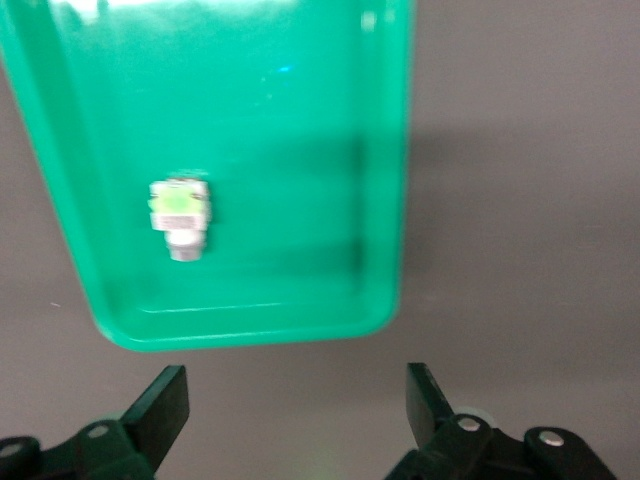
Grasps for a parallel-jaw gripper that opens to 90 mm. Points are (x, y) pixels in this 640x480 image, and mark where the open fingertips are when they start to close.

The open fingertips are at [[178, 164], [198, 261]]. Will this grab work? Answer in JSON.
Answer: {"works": true}

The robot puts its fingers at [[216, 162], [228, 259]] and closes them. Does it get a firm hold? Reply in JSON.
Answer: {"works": false, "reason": "slips"}

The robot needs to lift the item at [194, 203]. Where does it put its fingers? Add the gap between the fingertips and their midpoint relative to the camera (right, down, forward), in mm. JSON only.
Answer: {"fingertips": [[150, 216], [222, 216]], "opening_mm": 59, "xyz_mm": [-114, -23, 323]}

